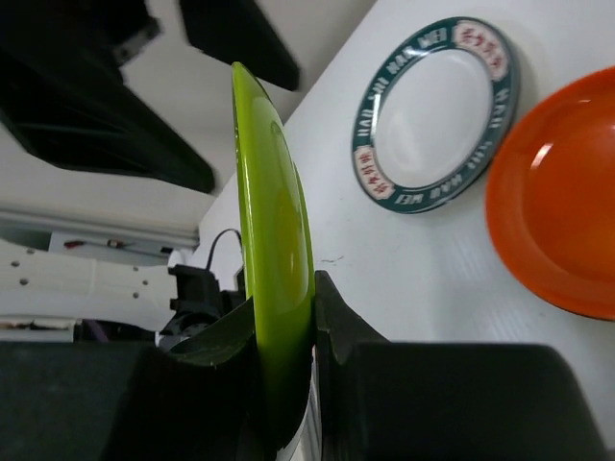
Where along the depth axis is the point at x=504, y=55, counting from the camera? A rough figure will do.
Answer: Approx. 29 centimetres
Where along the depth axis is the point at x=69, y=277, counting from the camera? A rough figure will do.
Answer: Approx. 37 centimetres
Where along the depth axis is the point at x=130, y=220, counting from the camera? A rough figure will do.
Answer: Approx. 78 centimetres
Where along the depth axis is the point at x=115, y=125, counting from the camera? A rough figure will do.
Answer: Approx. 14 centimetres
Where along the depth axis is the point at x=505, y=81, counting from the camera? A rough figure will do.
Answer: Approx. 29 centimetres
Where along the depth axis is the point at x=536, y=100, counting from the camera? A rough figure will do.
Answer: Approx. 28 centimetres
